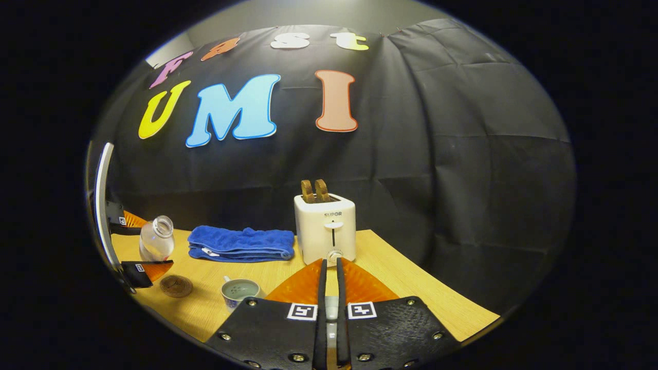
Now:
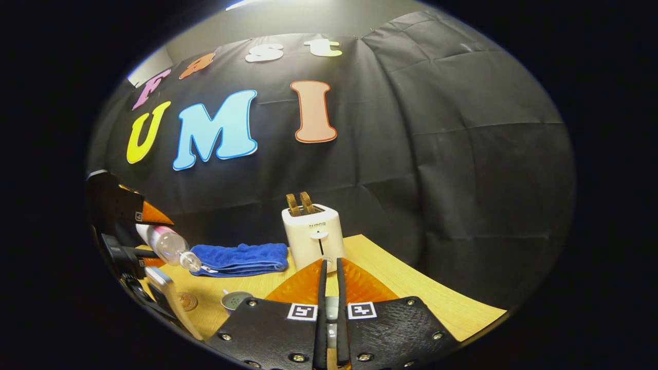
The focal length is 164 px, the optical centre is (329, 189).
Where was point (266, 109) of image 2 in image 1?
[288, 94]
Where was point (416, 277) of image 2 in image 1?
[422, 277]
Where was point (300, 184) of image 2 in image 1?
[315, 172]
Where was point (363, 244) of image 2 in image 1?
[372, 240]
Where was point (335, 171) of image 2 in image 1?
[353, 163]
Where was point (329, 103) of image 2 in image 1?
[352, 94]
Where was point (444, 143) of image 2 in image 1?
[463, 147]
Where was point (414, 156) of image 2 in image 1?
[432, 157]
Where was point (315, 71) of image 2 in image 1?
[341, 63]
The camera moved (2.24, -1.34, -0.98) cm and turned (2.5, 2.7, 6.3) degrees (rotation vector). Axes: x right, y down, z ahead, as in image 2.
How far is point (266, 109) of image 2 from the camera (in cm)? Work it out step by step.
In image 1: (288, 94)
Lens distortion: too large to triangulate
Depth: about 50.6 cm
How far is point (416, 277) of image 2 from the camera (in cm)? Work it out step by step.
In image 1: (422, 277)
Lens distortion: too large to triangulate
Depth: about 24.5 cm
